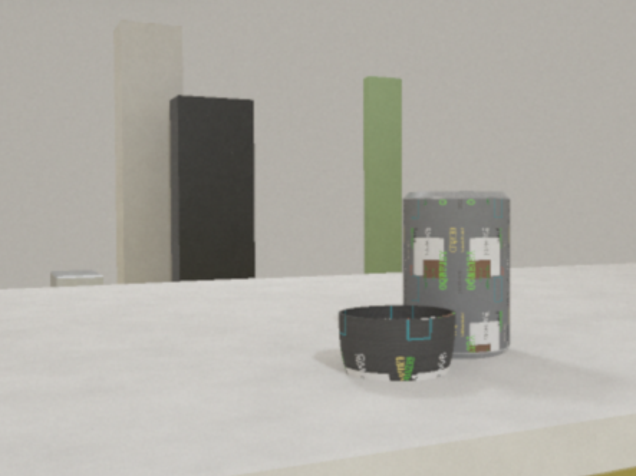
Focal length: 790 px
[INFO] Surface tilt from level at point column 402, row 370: 76 deg
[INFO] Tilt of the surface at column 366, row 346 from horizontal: 85 deg
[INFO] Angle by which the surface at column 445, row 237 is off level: 90 deg
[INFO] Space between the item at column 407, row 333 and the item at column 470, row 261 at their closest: 0.3 in
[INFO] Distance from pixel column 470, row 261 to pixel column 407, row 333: 3.5 in
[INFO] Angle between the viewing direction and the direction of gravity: 88 deg
